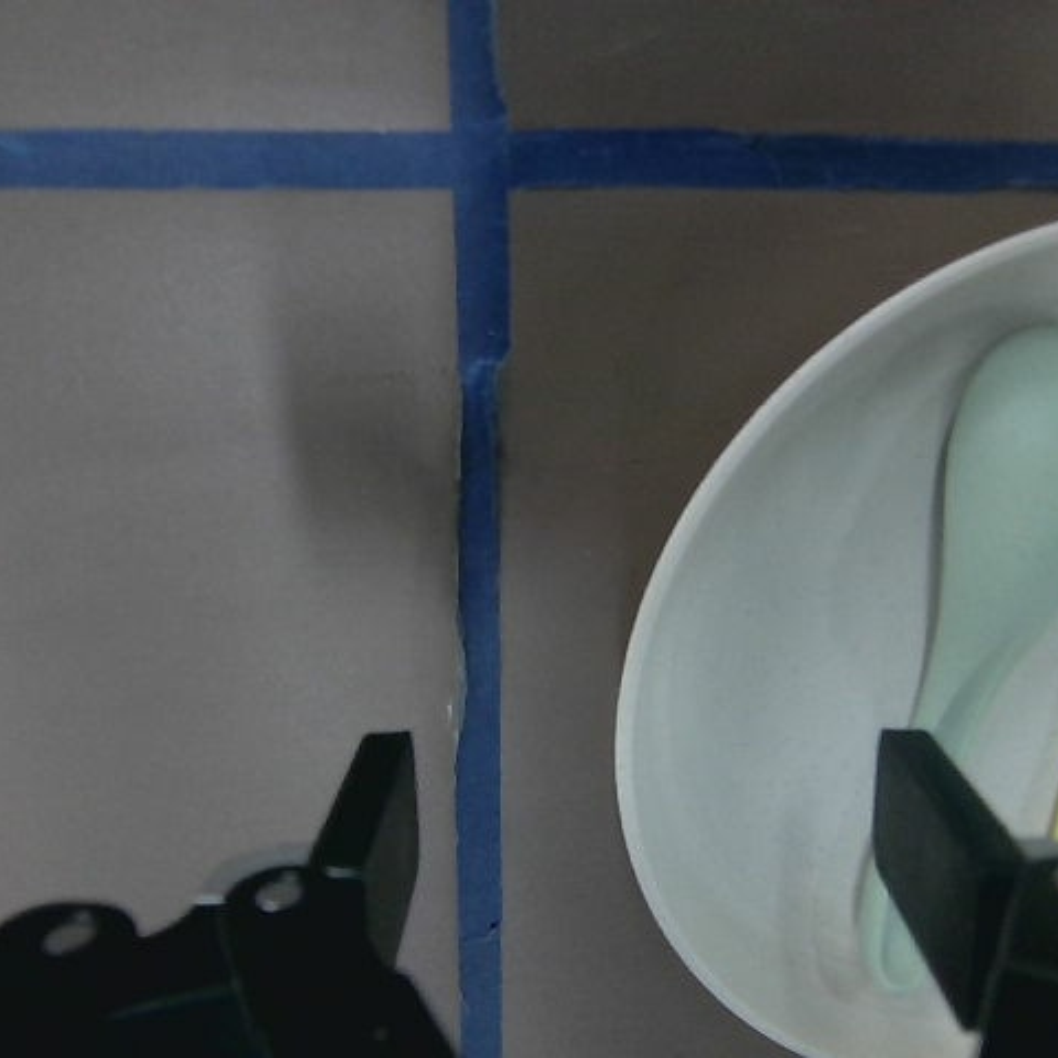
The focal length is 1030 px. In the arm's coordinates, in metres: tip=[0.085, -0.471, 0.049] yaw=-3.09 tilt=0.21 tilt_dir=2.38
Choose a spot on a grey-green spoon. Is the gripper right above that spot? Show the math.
Grey-green spoon: pixel (1032, 446)
Where the gripper would land: (594, 613)
Offset right in the image ≈ 0.082 m
Offset up in the image ≈ 0.037 m
Image right, in the arm's axes = (cos(yaw), sin(yaw)) = (cos(-3.09), sin(-3.09)) = (-0.999, -0.052)
Image up, in the arm's axes = (-sin(yaw), cos(yaw)) = (0.052, -0.999)
Move = offset right × image right + offset up × image up = 0.082 × (-0.999, -0.052) + 0.037 × (0.052, -0.999) = (-0.080, -0.041) m
Goal = tip + move = (0.085, -0.471) + (-0.080, -0.041) = (0.005, -0.512) m
Length of the move = √((-0.080)² + (-0.041)²) = 0.090 m
Lined up (within 0.02 m)? 0.090 ≥ 0.02, so no
